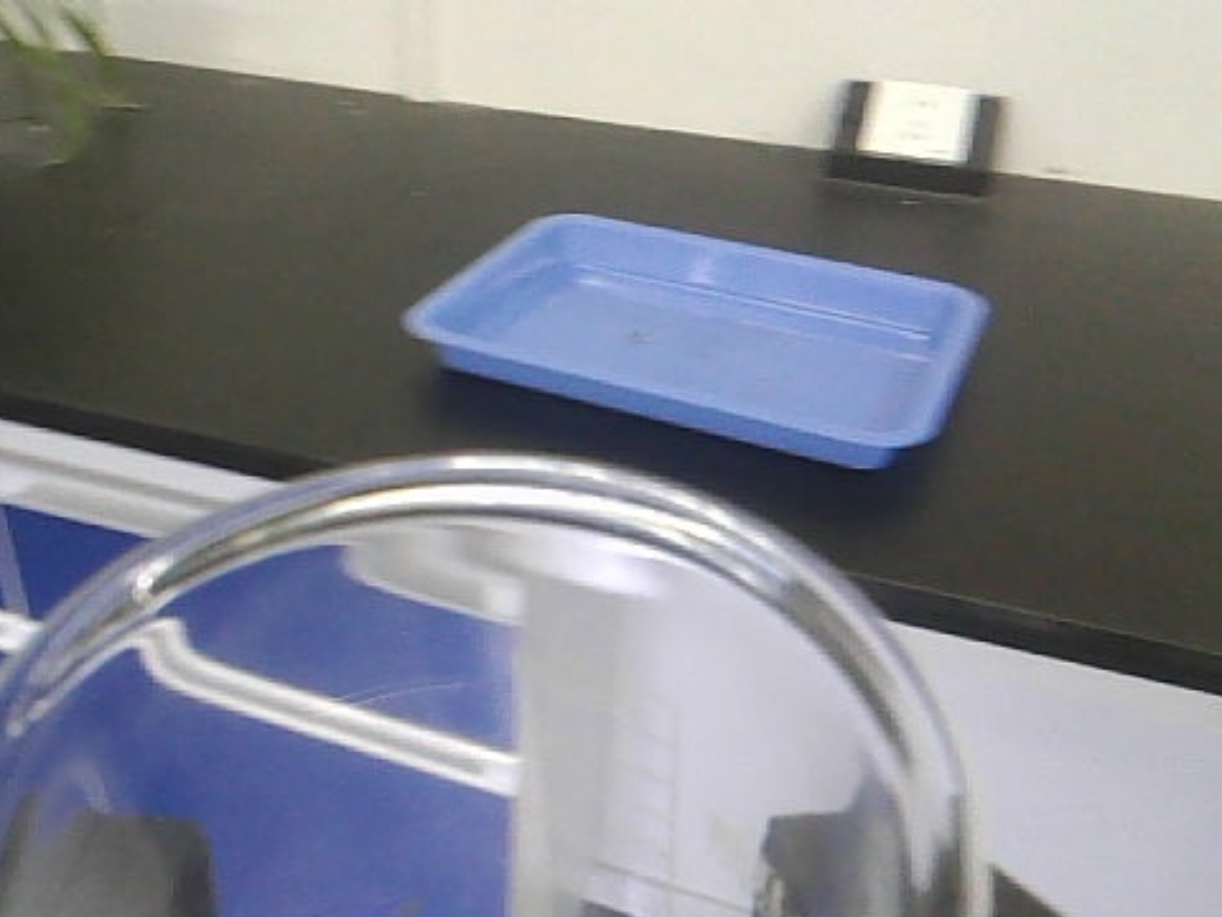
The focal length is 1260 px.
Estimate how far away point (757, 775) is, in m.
0.117
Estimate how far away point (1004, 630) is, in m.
0.641
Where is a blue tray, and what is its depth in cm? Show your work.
Pixel: (696, 334)
Edge pixels: (443, 284), (958, 387)
Span in pixels = sqrt((958 - 443)^2 + (387 - 284)^2) = 525 px
True span ≈ 33.9 cm
Depth = focal length * true span / span in pixels = 1260 * 33.9 / 525 = 81.4 cm
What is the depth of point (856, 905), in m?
0.104
